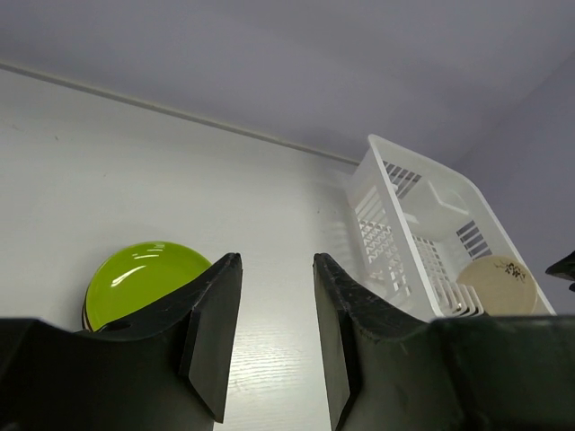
what is distance between point [20, 262] and the cream plate at [497, 287]
Answer in cm.
76.4 cm
Find the distance between the cream plate at [497, 287] and the camera. Answer in cm.
67.5 cm
Depth to point [20, 262], please. Answer in cm.
39.0 cm
Depth estimate for point [273, 298], please. Answer in cm.
52.0 cm
closest to cam between point [23, 222] and point [429, 264]?
point [23, 222]
Tell me the distance between the camera and point [453, 226]. Answer in cm.
80.0 cm
